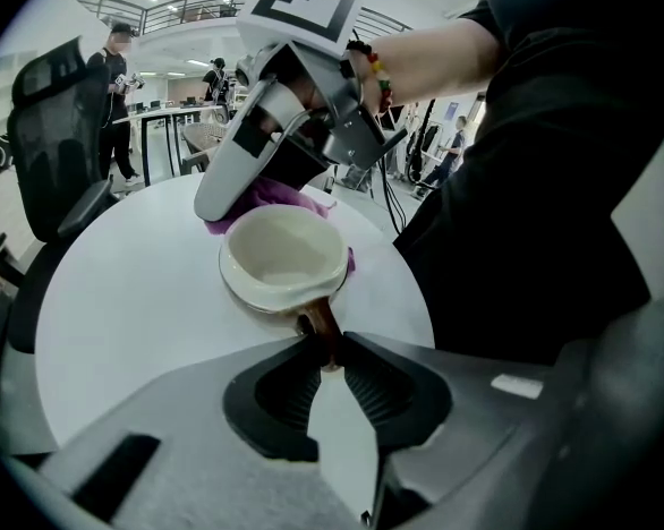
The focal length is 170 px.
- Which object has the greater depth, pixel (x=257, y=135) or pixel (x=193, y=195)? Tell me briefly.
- Checking pixel (x=257, y=135) against pixel (x=193, y=195), the farther from the camera turns out to be pixel (x=193, y=195).
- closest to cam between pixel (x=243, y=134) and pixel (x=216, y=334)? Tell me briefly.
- In the depth comparison of pixel (x=243, y=134) and pixel (x=216, y=334), the closer one is pixel (x=243, y=134).
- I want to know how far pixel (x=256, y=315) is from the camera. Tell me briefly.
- Pixel (x=256, y=315) appears at a camera distance of 5.9 inches.
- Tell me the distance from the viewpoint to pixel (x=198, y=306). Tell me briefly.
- In this image, the depth of pixel (x=198, y=306) is roughly 5.3 inches.
